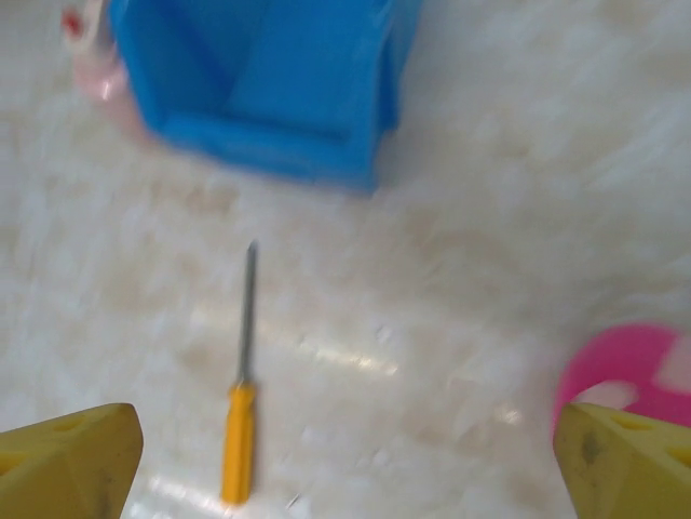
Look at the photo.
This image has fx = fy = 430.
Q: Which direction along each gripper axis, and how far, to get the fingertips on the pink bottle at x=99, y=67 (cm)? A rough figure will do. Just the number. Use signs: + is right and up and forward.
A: (-16, 7, 23)
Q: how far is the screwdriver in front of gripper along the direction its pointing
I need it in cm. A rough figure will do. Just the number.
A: 10
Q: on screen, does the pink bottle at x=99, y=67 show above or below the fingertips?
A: above
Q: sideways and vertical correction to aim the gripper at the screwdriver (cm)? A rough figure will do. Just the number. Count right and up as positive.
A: (-7, -16)
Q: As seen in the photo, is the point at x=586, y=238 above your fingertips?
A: yes
